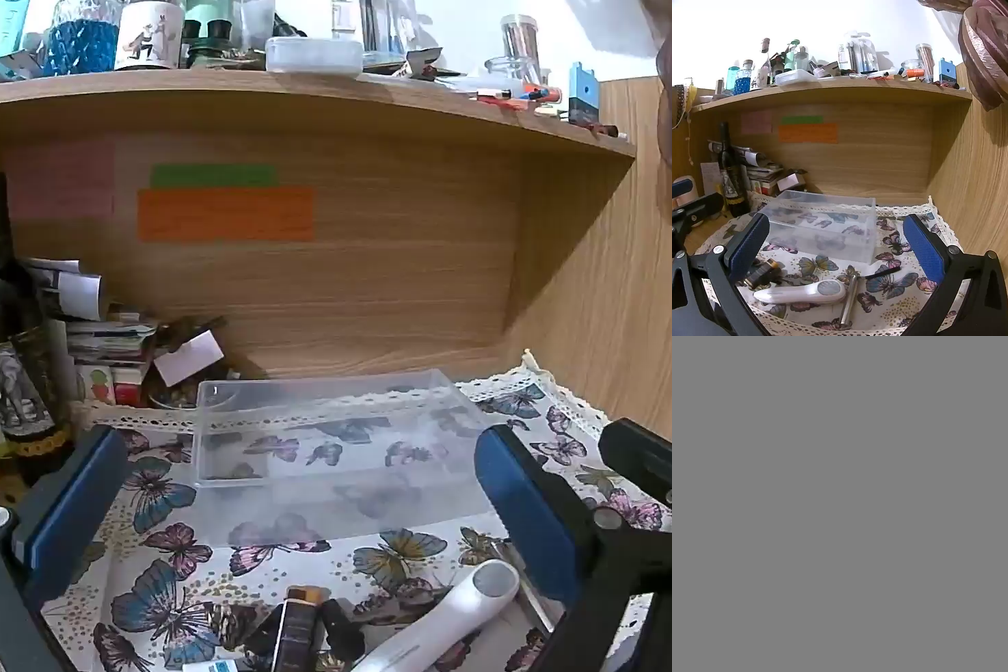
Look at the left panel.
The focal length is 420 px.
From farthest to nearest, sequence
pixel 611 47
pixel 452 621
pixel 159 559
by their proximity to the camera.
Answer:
1. pixel 611 47
2. pixel 159 559
3. pixel 452 621

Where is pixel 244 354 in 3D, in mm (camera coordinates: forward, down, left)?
(527, 24, 116)

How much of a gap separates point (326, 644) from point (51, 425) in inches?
11.10

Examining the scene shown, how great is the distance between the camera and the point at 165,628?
0.694ft

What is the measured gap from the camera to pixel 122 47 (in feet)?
0.731

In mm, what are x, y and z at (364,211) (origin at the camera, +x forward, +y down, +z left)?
(510, -155, -37)

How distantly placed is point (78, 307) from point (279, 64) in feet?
0.907

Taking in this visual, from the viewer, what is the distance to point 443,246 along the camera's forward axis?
55.9cm

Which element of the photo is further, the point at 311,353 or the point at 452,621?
the point at 311,353

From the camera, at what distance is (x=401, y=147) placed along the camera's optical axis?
0.492m

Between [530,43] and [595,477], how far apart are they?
53.8 centimetres

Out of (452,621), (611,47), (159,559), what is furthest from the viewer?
(611,47)

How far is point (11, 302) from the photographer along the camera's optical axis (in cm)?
26.0

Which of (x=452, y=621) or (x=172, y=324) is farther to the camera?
(x=172, y=324)

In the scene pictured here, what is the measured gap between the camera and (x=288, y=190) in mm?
472

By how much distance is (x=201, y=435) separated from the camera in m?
0.322

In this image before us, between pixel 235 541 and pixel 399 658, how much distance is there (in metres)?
0.157

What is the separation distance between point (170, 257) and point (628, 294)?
538mm

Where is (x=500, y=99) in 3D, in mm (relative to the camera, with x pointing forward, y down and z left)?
(305, -202, -149)

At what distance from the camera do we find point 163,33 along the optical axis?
0.226m

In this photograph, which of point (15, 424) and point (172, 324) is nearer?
point (15, 424)

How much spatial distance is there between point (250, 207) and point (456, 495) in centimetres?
37.4

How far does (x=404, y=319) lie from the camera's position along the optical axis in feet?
1.900
